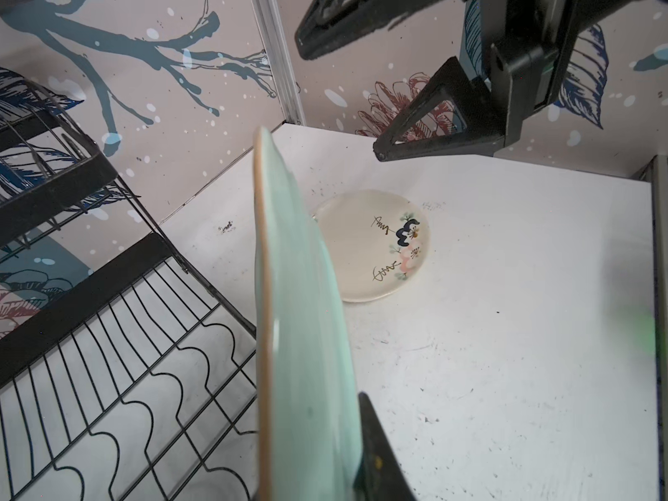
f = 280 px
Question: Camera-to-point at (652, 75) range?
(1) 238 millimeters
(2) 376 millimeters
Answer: 2

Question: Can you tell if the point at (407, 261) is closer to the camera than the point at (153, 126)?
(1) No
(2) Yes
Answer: 2

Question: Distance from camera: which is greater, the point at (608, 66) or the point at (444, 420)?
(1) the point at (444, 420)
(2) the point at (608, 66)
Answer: 2

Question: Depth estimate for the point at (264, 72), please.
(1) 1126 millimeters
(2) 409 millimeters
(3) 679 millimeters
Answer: 3

